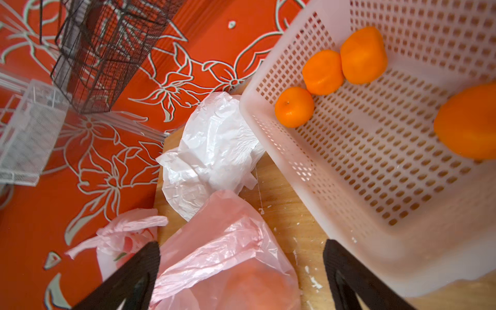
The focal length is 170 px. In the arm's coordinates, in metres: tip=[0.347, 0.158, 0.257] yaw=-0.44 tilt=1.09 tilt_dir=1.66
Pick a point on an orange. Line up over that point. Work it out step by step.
Orange: pixel (364, 57)
Spot straight below the gripper: (359, 240)
Offset right in the image ≈ 0.074 m
Offset up in the image ≈ 0.232 m
Image right, in the arm's axes = (cos(yaw), sin(yaw)) = (cos(-0.44), sin(-0.44)) = (0.905, -0.426)
Image up, in the arm's axes = (-sin(yaw), cos(yaw)) = (0.426, 0.905)
Move = offset right * image right + offset up * image up = 0.074 * (0.905, -0.426) + 0.232 * (0.426, 0.905) = (0.166, 0.178) m
Goal = tip + move = (0.347, 0.158) + (0.166, 0.178) = (0.513, 0.336) m
Length of the move = sqrt(0.166^2 + 0.178^2) = 0.243 m
Lined up before moving (within 0.02 m)? 0.243 >= 0.02, so no
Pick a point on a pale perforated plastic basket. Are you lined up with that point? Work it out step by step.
Pale perforated plastic basket: pixel (402, 199)
Spot straight below the gripper: (359, 240)
Offset right in the image ≈ 0.061 m
Offset up in the image ≈ 0.049 m
Image right, in the arm's axes = (cos(yaw), sin(yaw)) = (cos(-0.44), sin(-0.44)) = (0.905, -0.426)
Image up, in the arm's axes = (-sin(yaw), cos(yaw)) = (0.426, 0.905)
Move = offset right * image right + offset up * image up = 0.061 * (0.905, -0.426) + 0.049 * (0.426, 0.905) = (0.076, 0.018) m
Goal = tip + move = (0.347, 0.158) + (0.076, 0.018) = (0.423, 0.176) m
Length of the move = sqrt(0.076^2 + 0.018^2) = 0.078 m
Lined up (within 0.02 m)? 0.078 >= 0.02, so no
